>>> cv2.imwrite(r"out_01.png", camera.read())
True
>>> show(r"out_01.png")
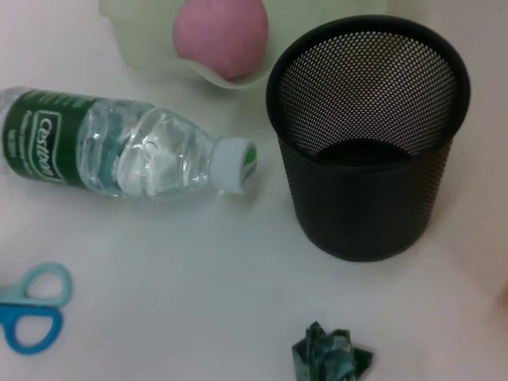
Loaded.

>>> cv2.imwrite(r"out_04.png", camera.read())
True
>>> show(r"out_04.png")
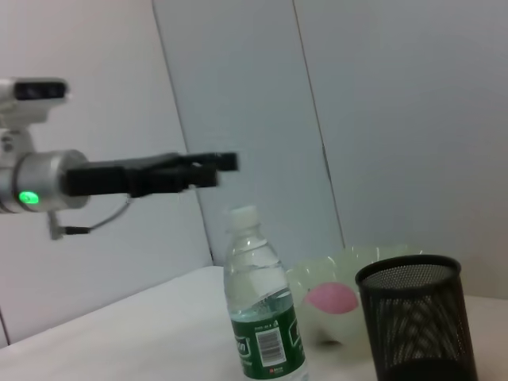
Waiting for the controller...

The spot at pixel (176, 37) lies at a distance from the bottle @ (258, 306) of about 66.5cm.
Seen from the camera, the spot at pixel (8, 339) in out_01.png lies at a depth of 28.3cm.
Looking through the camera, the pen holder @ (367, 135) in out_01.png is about 29.2cm away.
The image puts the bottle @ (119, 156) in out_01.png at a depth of 27.4cm.
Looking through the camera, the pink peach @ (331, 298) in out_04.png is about 51.4cm away.
